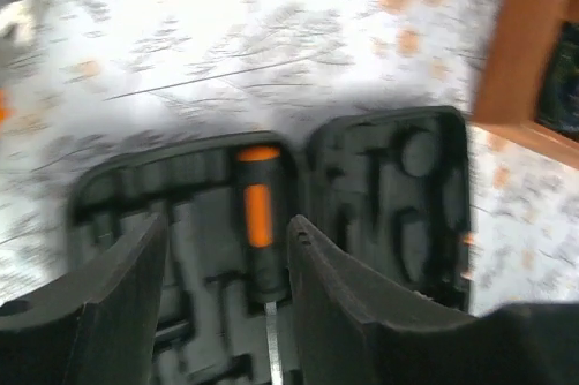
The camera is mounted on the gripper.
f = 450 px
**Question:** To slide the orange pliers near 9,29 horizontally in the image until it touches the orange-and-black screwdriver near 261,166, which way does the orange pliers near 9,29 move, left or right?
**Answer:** Right

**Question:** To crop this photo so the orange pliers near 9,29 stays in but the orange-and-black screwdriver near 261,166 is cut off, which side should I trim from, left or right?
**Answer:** Right

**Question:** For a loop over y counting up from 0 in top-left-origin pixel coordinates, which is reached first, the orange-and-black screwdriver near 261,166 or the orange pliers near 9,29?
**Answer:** The orange pliers

